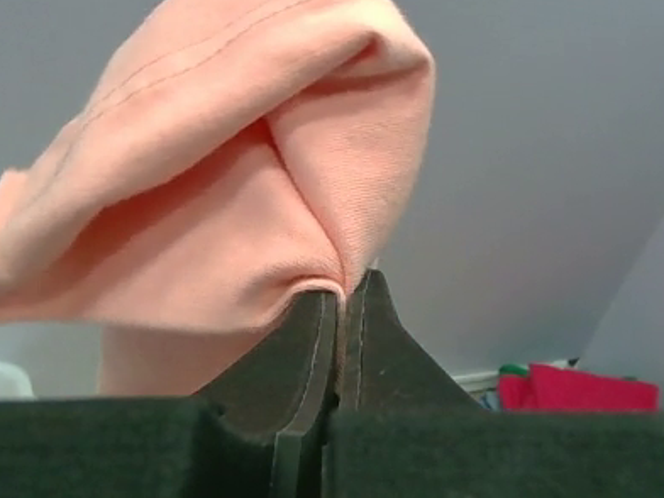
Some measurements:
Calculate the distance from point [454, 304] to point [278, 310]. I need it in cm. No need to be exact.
82cm or so.
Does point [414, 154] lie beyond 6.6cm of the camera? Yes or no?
yes
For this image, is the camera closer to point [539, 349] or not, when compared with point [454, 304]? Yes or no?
no
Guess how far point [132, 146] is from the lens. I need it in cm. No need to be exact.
It's 14cm away.
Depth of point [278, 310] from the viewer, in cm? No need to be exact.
13cm, roughly.
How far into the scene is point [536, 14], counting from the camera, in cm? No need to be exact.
About 67cm from the camera.
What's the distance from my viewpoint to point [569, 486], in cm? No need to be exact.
That's 3cm.
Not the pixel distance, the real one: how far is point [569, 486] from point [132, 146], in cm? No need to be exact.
Roughly 12cm in a straight line.
